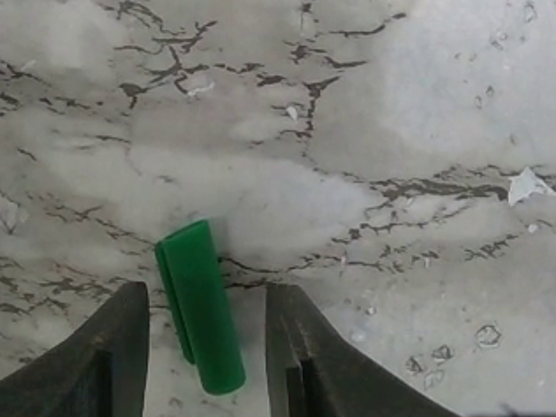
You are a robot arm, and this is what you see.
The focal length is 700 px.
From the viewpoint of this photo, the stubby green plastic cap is sixteen centimetres away.
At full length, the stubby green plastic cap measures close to four centimetres.
